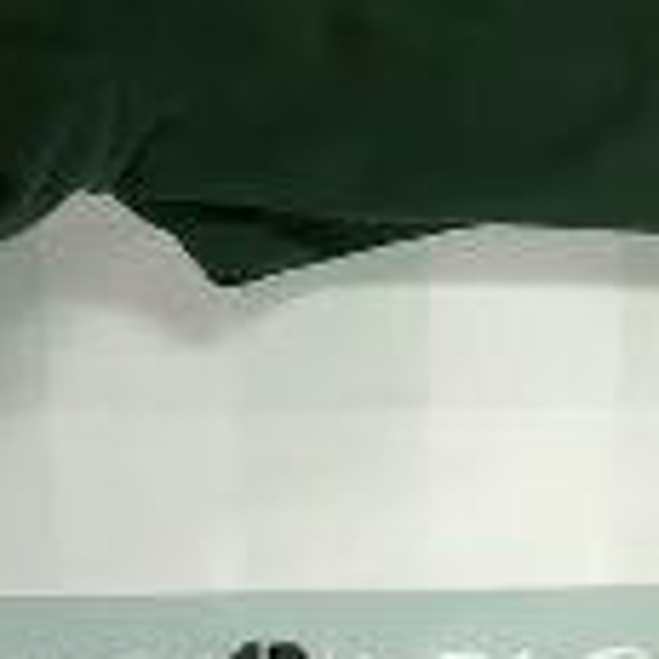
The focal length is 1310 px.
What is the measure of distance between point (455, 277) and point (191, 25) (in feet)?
0.261

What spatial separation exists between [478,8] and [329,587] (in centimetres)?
13.2

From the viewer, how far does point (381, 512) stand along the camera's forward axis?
0.990ft

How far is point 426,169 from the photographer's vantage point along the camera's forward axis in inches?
11.01

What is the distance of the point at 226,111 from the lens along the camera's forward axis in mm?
274

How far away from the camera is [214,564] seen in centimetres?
30.0

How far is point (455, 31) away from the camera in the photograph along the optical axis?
0.278m

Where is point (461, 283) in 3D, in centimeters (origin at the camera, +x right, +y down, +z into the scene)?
(2.9, -1.0, 29.7)

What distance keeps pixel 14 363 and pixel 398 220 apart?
91 millimetres

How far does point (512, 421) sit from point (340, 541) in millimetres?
48

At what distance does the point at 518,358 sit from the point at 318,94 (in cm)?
7.5

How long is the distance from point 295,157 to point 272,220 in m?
0.016

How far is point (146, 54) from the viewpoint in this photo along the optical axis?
0.842 ft

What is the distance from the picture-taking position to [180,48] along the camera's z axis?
0.877ft

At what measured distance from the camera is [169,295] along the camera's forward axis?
11.54 inches

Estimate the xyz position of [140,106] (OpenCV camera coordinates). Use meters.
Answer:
(-0.036, -0.043, 0.254)

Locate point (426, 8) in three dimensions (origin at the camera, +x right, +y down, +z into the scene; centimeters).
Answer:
(2.0, -6.6, 27.8)

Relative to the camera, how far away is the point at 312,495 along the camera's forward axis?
30.0 cm
